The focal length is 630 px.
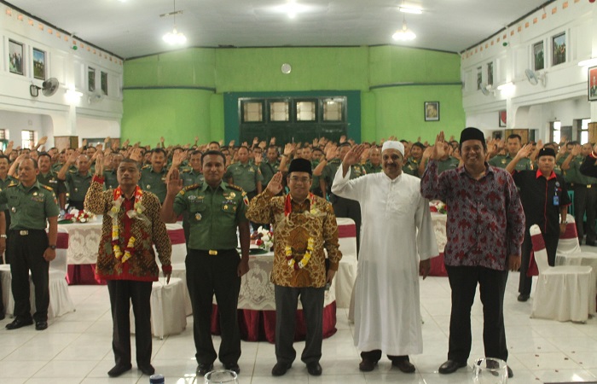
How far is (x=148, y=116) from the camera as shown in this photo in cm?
2191

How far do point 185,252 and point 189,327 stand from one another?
0.92 m

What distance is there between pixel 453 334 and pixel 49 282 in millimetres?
4014

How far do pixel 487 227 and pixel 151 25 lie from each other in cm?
1501

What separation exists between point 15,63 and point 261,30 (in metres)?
7.97

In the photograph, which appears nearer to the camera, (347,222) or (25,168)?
(25,168)

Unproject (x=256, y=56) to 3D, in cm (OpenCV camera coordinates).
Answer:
(-150, -482, 2241)

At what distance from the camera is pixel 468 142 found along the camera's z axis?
442cm

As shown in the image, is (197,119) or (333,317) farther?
(197,119)

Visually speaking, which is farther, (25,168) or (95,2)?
(95,2)

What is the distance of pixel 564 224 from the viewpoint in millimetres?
6793

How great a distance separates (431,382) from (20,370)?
10.5 feet

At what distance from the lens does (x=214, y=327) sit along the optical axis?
227 inches

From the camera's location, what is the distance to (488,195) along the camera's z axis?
174 inches

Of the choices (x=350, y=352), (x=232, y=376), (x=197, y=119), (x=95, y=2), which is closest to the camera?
(x=232, y=376)

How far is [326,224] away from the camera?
4734 millimetres

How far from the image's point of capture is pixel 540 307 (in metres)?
6.20

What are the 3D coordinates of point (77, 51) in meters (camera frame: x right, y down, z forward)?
(-6.12, -3.88, 17.38)

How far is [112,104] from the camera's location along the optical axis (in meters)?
20.8

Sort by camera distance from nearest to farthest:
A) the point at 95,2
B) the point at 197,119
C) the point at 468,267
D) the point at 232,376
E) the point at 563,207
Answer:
the point at 232,376 < the point at 468,267 < the point at 563,207 < the point at 95,2 < the point at 197,119

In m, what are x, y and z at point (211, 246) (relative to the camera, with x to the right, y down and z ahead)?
(-0.64, 0.40, 4.62)

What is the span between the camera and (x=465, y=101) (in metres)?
21.6

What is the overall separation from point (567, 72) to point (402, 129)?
8.90 metres
